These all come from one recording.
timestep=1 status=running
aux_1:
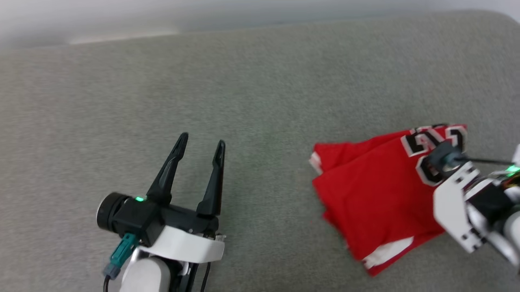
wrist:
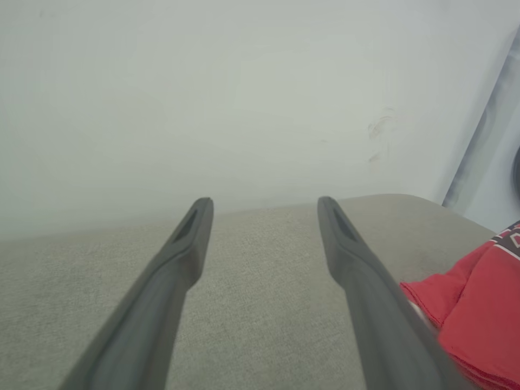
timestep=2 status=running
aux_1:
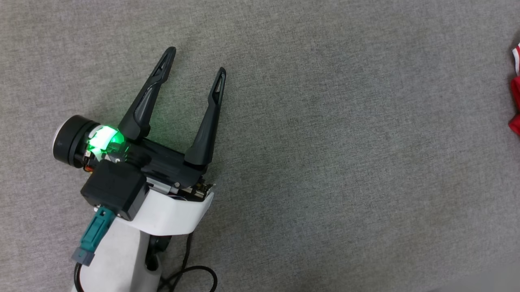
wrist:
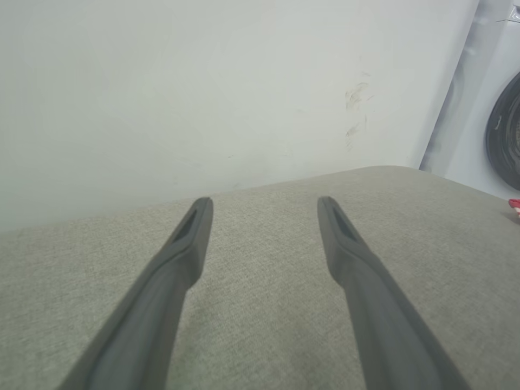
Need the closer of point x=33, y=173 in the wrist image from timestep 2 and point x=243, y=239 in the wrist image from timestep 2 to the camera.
Point x=243, y=239 in the wrist image from timestep 2
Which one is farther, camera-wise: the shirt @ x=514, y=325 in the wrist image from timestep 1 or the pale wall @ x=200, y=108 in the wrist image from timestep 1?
The pale wall
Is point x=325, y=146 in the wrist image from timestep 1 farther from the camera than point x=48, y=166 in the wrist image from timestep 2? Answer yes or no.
Yes
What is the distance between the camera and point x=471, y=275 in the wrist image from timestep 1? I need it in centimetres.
Approximately 26.0 cm
